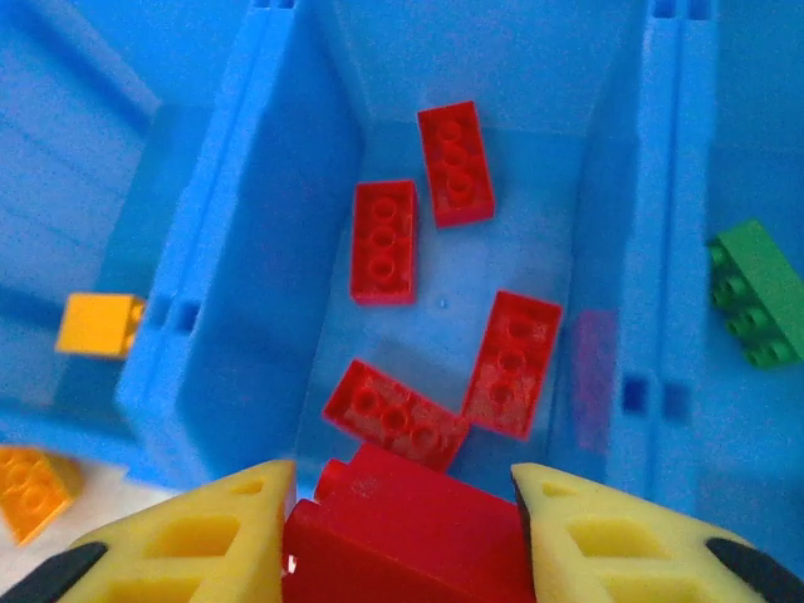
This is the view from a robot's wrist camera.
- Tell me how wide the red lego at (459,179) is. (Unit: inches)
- 1.2 inches
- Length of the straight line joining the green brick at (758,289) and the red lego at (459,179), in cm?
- 14.6 centimeters
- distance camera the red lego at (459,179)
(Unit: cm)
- 26.0 centimeters
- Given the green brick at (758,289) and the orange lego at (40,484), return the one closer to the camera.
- The green brick
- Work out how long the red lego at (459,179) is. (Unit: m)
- 0.065 meters
